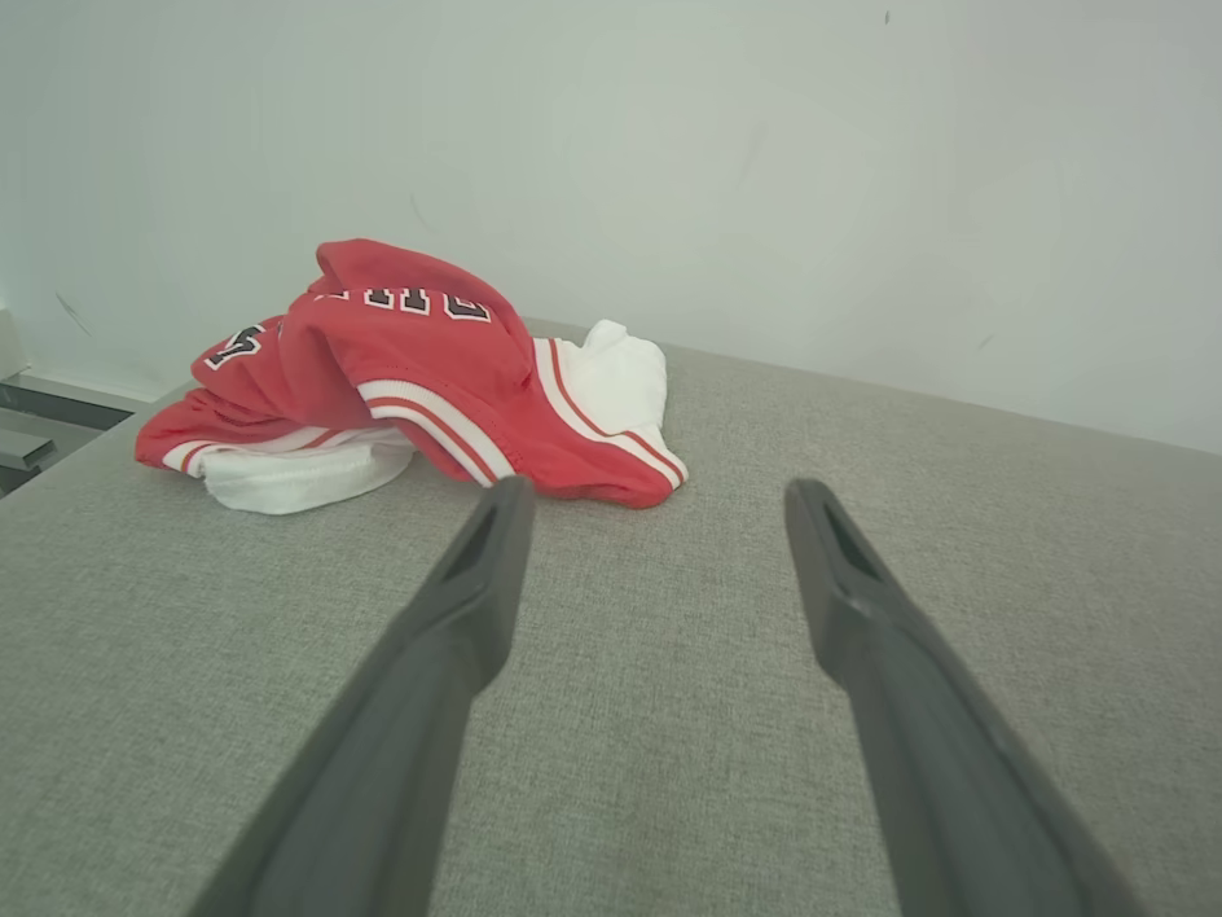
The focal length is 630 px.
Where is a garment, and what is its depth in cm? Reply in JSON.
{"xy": [396, 364], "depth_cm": 25.0}
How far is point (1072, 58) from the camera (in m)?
0.491
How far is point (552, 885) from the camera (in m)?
0.169
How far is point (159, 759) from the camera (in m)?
0.182
